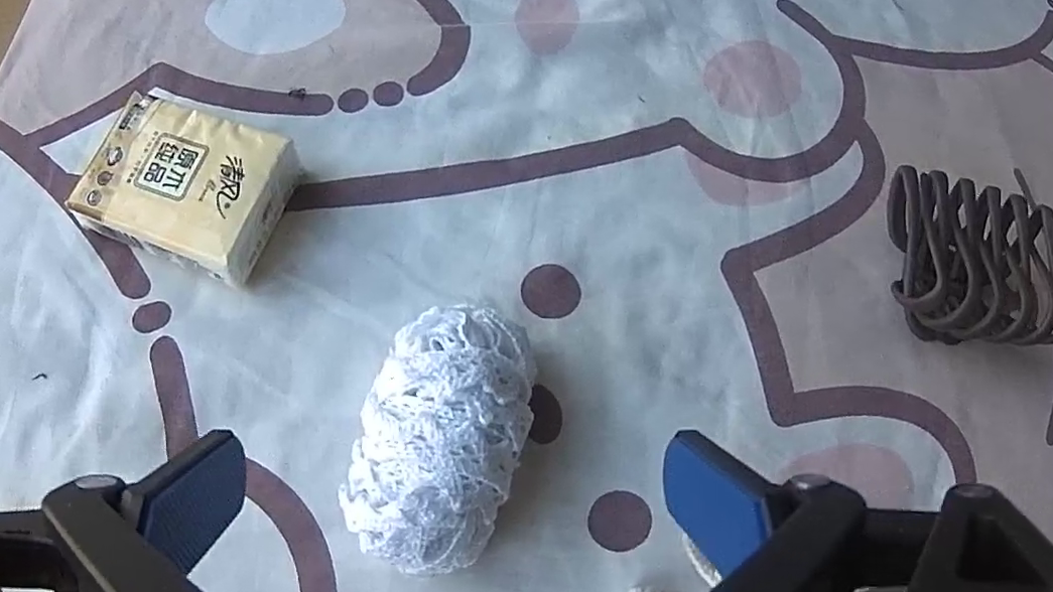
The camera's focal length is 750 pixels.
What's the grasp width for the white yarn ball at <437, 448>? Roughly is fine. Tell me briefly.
Around 5 cm, I'd say.
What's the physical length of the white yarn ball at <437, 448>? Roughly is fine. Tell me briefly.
around 8 cm
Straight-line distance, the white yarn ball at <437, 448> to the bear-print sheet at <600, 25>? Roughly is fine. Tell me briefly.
Approximately 20 cm.
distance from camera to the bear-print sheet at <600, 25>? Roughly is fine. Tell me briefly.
31 cm or so.
